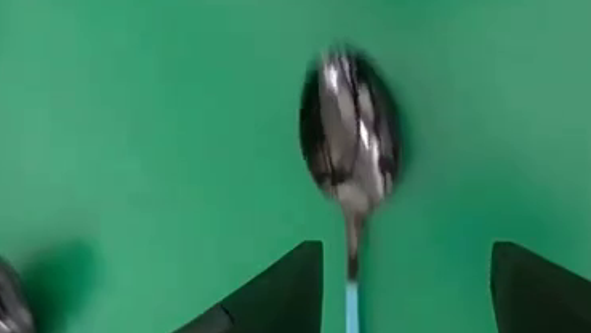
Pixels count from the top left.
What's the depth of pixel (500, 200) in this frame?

19 centimetres

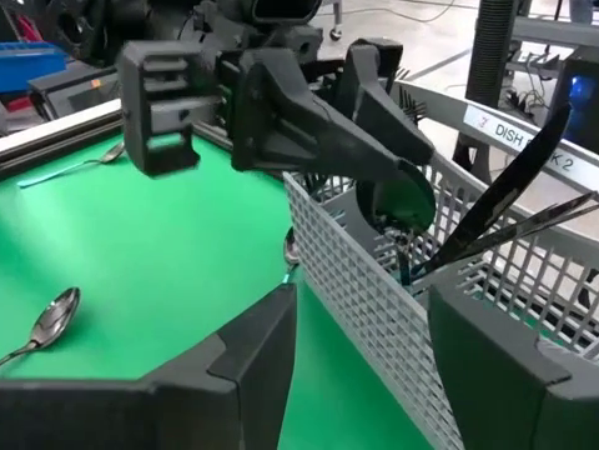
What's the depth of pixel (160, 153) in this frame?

19 centimetres

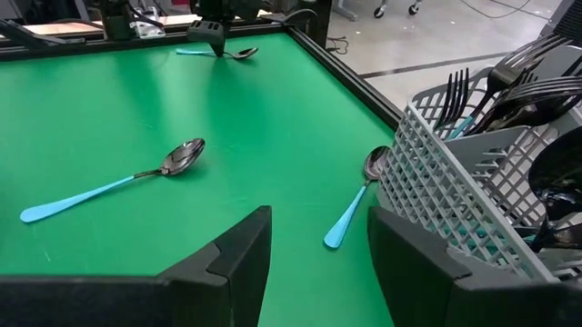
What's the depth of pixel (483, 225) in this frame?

20 centimetres

